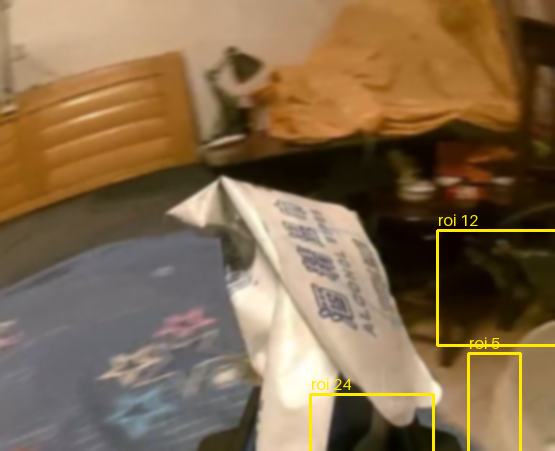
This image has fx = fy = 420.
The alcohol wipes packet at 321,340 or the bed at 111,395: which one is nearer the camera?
The nearer one is the alcohol wipes packet.
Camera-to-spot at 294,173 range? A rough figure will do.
About 139 centimeters from the camera.
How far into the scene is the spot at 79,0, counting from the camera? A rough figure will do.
I'd estimate 158 centimeters.
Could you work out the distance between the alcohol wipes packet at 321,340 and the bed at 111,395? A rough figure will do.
~39 centimeters
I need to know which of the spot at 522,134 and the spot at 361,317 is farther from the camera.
Farther: the spot at 522,134
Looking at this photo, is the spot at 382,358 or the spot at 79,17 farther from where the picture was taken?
The spot at 79,17 sits farther back.
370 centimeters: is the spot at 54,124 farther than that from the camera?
No
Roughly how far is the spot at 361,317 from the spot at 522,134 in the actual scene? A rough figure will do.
Approximately 118 centimeters.
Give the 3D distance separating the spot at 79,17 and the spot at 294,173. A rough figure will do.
Straight line: 130 centimeters.
